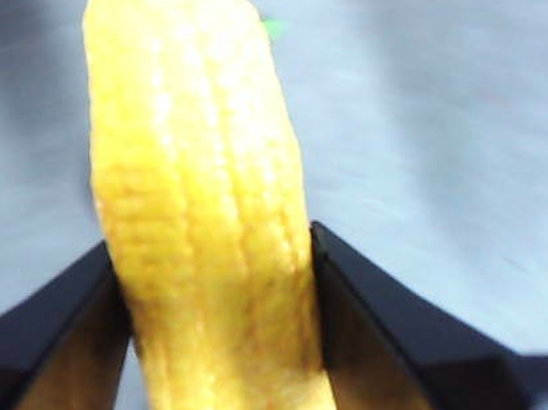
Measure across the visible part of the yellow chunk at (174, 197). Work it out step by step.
Physical size ≈ 4.3 cm
Endpoints: (98, 209), (301, 178)
Size in the image = √((301 − 98)² + (209 − 178)²) = 205 px
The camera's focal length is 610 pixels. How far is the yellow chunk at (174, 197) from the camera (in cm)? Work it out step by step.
Depth = focal length × physical size ÷ size in the image = 610 × 4.3 ÷ 205 = 12.8 cm
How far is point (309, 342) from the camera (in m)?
0.14
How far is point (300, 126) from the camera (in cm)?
41.2
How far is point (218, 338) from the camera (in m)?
0.13
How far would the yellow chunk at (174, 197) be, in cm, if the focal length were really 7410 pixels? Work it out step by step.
Depth = focal length × physical size ÷ size in the image = 7410 × 4.3 ÷ 205 = 155.4 cm
